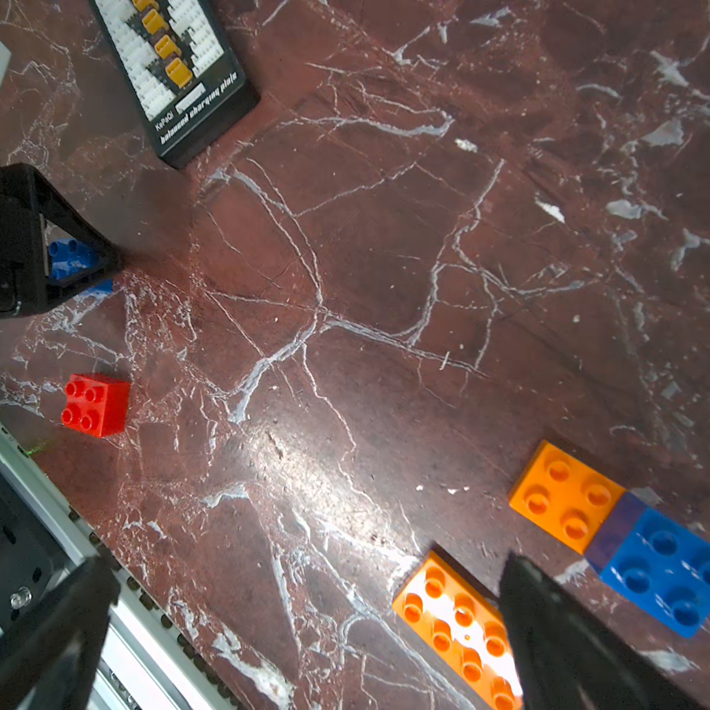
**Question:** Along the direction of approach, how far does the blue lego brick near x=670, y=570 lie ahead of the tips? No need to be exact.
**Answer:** about 3 cm

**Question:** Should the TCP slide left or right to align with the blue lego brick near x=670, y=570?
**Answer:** right

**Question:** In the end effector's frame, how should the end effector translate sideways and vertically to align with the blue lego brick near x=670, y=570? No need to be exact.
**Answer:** right 13 cm, down 4 cm

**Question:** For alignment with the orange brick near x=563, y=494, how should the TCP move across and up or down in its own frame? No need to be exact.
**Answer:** right 11 cm, down 4 cm

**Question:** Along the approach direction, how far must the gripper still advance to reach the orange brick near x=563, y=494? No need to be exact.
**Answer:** about 7 cm

